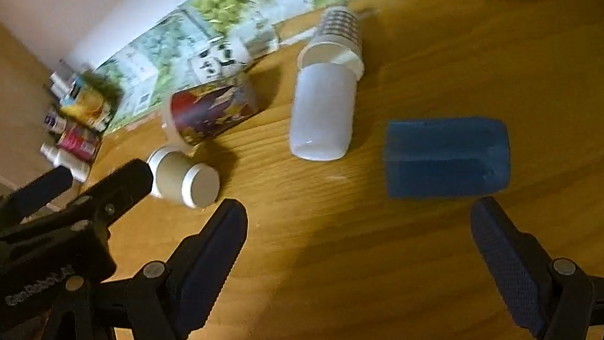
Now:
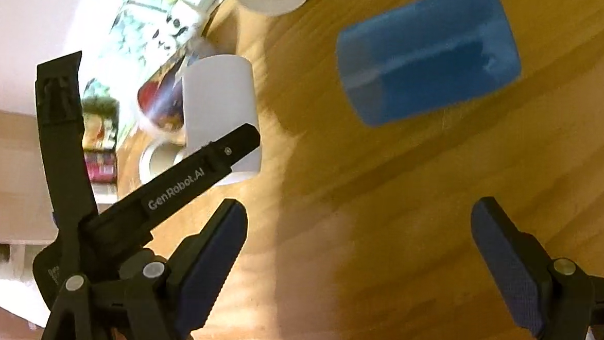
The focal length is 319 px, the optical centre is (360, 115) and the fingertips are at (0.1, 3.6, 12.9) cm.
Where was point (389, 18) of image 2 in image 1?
[424, 124]
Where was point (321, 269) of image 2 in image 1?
[298, 303]
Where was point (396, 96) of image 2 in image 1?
[417, 179]
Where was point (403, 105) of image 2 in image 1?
[419, 188]
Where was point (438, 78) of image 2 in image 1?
[450, 175]
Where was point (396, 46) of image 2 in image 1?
[425, 145]
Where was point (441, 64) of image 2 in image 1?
[455, 166]
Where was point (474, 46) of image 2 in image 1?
[480, 160]
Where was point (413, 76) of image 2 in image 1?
[431, 170]
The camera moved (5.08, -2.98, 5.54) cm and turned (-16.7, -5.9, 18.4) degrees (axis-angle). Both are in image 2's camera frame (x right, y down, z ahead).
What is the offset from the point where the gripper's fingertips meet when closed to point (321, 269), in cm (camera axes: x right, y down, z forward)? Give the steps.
In image 1: (298, 303)
Lens distortion: too large to triangulate
Depth by eye ≈ 25.0 cm
Right of the camera ≈ -3.3 cm
Down from the camera ≈ 13.2 cm
From the fingertips = (right, down, depth) - fingertips = (-3.3, 13.2, 25.0) - (0.1, 3.6, 12.9) = (-3.4, 9.6, 12.1) cm
Between the fingers? no
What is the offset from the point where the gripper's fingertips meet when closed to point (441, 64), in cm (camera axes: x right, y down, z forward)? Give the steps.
In image 1: (455, 166)
Lens distortion: too large to triangulate
Depth by eye ≈ 16.5 cm
Right of the camera = (x - centre x) * depth / focal length = (441 - 360) * 16.5 / 319 = 4.2 cm
Down from the camera = (y - centre y) * depth / focal length = (64 - 115) * 16.5 / 319 = -2.6 cm
From the fingertips = (right, down, depth) - fingertips = (4.2, -2.6, 16.5) - (0.1, 3.6, 12.9) = (4.1, -6.2, 3.6) cm
Between the fingers? no
